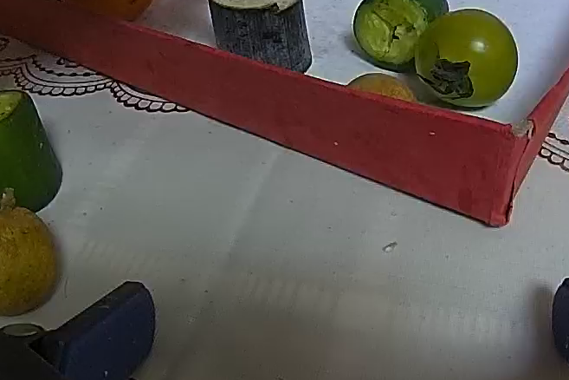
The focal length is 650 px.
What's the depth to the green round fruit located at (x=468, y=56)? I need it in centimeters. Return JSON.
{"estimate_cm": 20.3}
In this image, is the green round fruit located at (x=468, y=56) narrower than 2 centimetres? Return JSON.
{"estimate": false}
